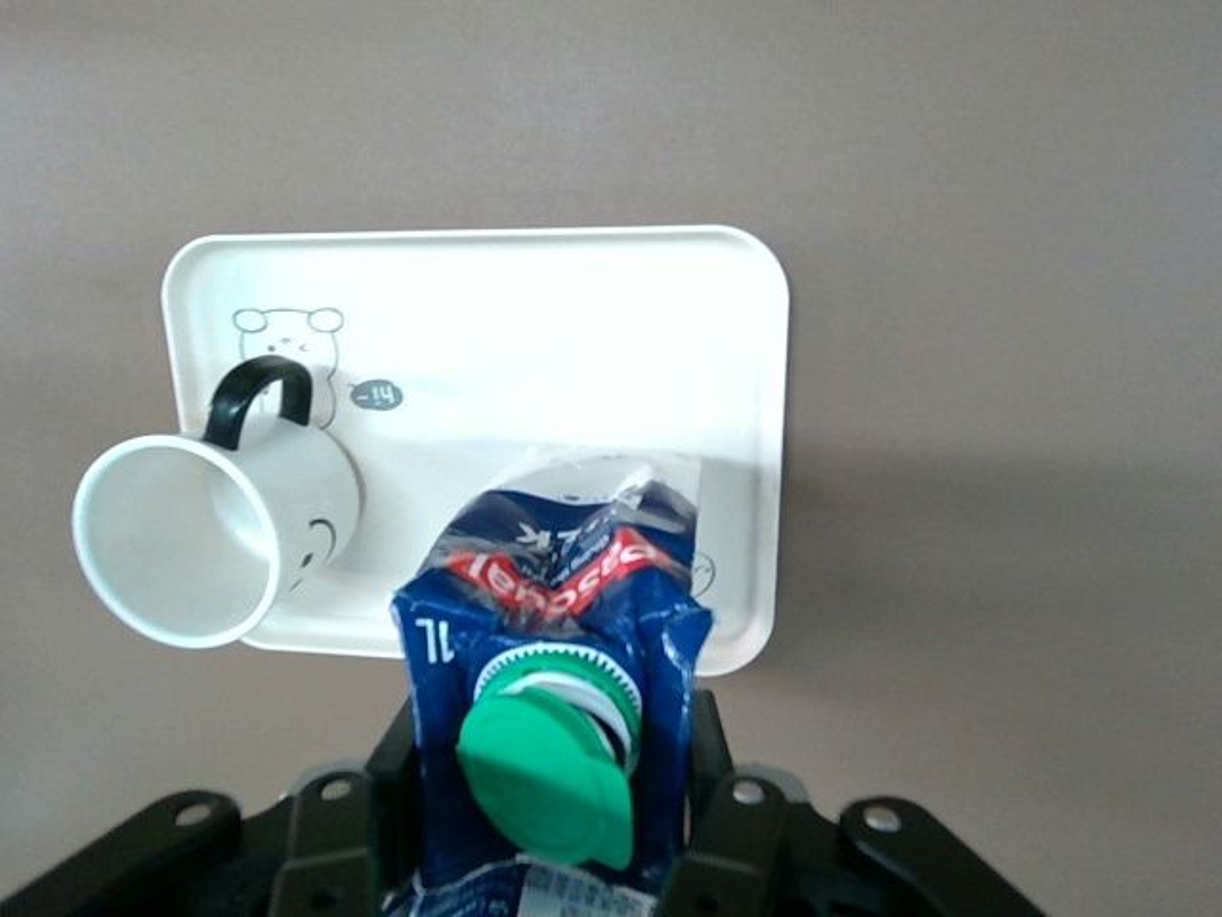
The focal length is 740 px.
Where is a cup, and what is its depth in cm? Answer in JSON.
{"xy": [197, 526], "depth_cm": 37.5}
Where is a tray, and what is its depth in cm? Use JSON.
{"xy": [461, 352], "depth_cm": 36.9}
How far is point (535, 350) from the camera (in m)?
0.363
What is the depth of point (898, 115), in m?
0.318
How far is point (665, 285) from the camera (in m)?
0.347
